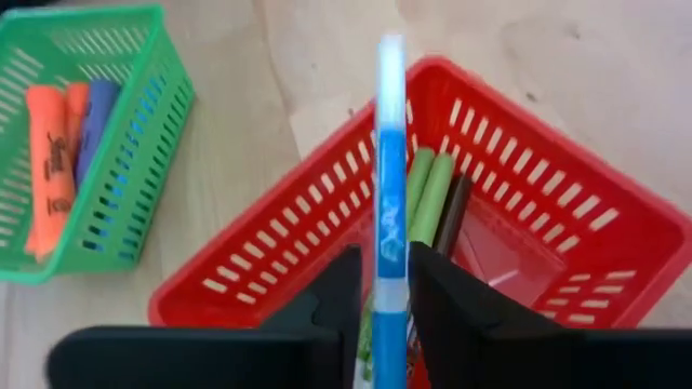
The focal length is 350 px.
Would someone who claims the red basket near x=541, y=216 lies left of the image centre be mistaken? Yes
If the red basket near x=541, y=216 were pushed a little toward the right edge of the frame, would it get farther from the centre? Yes
